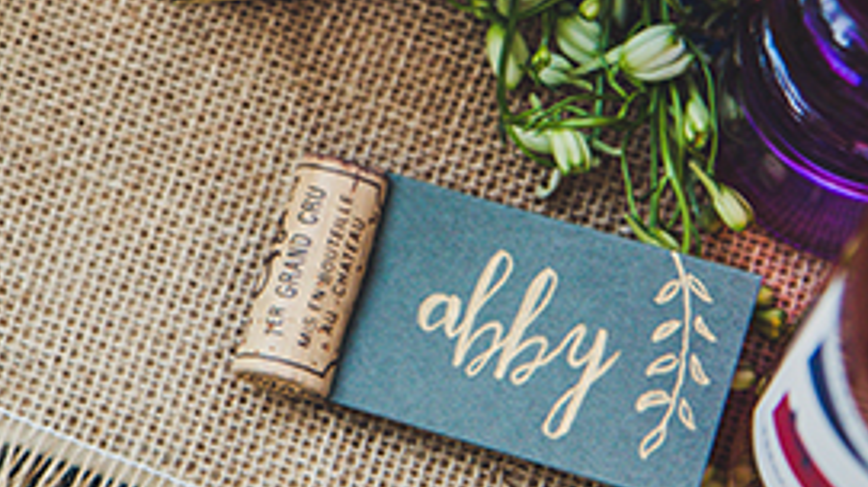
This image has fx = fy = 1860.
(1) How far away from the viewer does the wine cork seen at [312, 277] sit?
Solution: 37.4 cm
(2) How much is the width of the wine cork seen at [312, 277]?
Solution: 1.9 cm
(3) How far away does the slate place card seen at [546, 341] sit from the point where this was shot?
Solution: 38.0 cm
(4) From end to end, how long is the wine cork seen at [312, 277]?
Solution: 4.8 cm
